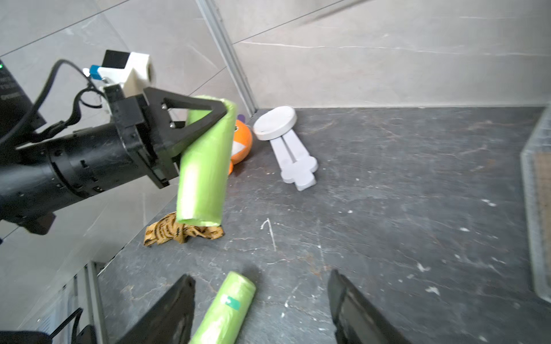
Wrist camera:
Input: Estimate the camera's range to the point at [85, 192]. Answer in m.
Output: 0.174 m
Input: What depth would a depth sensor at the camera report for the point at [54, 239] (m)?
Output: 0.485 m
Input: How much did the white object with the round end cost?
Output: The photo can't tell its price.
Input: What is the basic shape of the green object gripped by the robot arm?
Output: It is roughly a cylinder.
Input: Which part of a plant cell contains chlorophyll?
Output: The chloroplast
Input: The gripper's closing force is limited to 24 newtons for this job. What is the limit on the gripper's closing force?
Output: 24 newtons
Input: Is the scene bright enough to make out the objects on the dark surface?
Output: Yes, the lighting is bright enough to see the objects clearly.
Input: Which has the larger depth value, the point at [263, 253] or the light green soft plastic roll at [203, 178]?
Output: the point at [263, 253]
